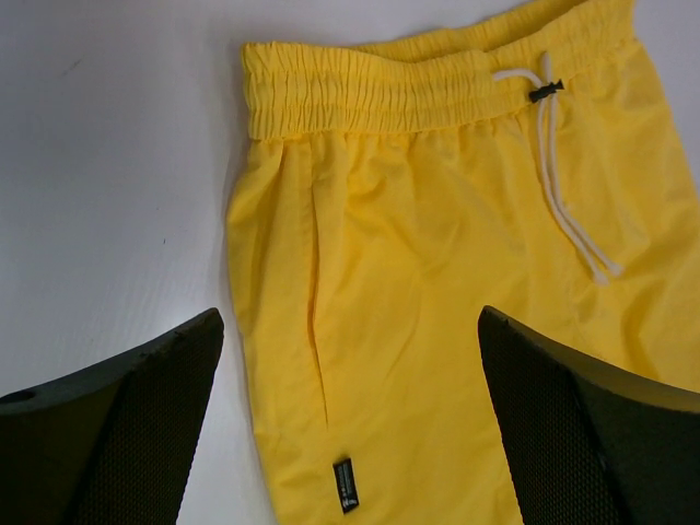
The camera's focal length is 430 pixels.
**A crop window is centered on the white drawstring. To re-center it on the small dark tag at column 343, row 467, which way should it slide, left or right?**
left

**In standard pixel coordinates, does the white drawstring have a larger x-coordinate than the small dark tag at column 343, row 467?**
yes

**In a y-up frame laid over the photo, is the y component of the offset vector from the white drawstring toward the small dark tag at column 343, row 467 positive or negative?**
negative

